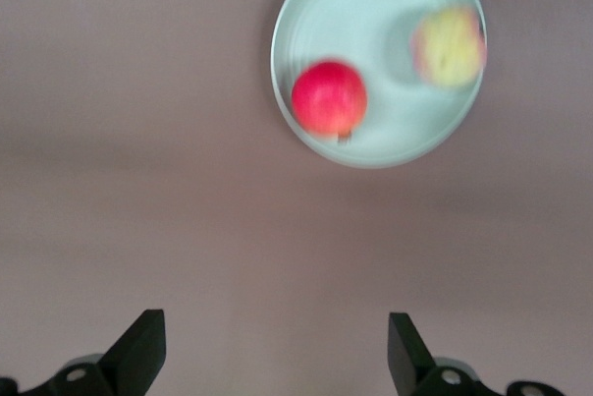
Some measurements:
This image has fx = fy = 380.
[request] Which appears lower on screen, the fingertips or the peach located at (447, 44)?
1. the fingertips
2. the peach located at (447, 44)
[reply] 1
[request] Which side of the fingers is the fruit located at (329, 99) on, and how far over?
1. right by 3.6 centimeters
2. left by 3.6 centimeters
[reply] 1
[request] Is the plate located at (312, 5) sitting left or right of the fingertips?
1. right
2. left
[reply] 1
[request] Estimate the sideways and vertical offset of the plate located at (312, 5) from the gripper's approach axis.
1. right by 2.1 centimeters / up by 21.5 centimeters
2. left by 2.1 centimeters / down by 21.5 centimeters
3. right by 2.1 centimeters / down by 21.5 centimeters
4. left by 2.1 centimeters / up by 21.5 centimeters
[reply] 1
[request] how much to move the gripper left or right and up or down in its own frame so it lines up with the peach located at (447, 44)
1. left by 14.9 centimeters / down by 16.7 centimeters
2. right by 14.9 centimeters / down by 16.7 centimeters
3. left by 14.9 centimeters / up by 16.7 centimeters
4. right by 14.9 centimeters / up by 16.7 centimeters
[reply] 4
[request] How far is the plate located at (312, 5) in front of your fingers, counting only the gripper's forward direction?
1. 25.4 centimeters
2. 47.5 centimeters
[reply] 1
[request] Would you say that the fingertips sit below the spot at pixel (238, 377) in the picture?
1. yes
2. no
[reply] 2
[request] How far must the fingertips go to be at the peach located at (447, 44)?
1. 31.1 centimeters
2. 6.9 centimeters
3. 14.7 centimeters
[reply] 1
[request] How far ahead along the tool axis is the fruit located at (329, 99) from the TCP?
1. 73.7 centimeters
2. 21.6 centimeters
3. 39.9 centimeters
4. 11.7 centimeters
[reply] 2
